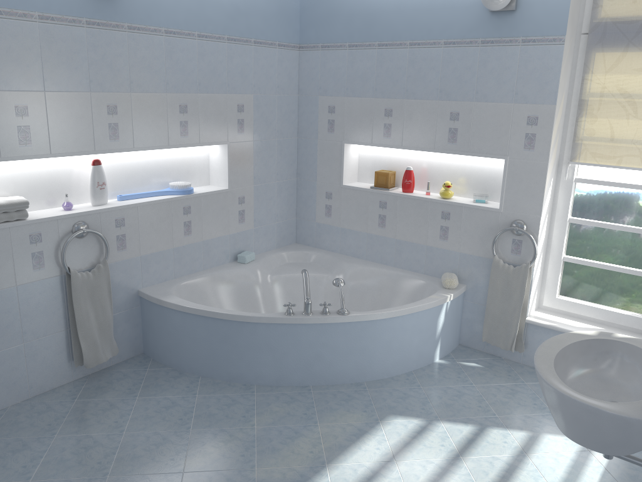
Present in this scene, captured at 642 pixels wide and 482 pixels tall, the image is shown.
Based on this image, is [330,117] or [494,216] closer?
[494,216]

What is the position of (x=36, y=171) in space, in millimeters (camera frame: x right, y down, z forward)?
(-1589, -387, 3108)

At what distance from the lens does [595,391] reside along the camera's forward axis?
197cm

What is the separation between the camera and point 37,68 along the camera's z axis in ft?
9.28

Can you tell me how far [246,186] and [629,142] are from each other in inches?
99.4

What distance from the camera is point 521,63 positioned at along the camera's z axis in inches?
131

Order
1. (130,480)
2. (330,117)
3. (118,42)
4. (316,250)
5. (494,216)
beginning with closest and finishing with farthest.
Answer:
(130,480), (118,42), (494,216), (330,117), (316,250)

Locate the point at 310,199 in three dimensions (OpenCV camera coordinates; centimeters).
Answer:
(-9, -34, 455)

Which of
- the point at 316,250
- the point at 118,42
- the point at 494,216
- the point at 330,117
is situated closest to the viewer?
the point at 118,42

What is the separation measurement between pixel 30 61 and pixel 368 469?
102 inches

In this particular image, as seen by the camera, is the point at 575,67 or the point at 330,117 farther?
the point at 330,117

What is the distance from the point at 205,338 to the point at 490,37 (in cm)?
252

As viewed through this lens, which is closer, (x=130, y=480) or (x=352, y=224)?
(x=130, y=480)

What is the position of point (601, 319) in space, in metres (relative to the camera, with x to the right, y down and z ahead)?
(1.77, 0.50, 3.50)

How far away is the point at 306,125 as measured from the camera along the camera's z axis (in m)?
4.43

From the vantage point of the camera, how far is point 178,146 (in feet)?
11.8

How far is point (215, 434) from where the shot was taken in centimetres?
284

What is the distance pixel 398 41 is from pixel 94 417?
9.83 feet

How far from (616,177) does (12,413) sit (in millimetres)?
3664

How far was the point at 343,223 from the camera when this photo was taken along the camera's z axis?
4.39m

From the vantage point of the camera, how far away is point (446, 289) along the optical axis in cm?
374

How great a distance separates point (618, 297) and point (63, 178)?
341cm

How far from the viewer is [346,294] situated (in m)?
4.14
